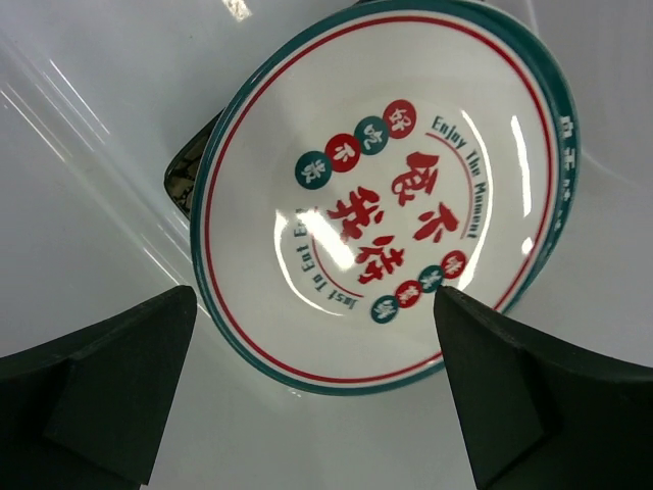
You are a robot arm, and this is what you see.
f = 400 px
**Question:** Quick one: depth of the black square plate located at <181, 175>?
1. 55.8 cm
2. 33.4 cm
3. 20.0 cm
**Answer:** 3

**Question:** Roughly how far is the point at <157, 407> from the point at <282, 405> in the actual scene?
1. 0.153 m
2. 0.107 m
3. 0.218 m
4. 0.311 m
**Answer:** 3

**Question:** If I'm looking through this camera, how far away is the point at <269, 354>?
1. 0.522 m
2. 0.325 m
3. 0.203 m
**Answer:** 3

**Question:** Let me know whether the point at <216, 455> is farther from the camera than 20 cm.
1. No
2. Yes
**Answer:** 2

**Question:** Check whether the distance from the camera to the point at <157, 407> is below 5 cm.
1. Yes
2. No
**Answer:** 2

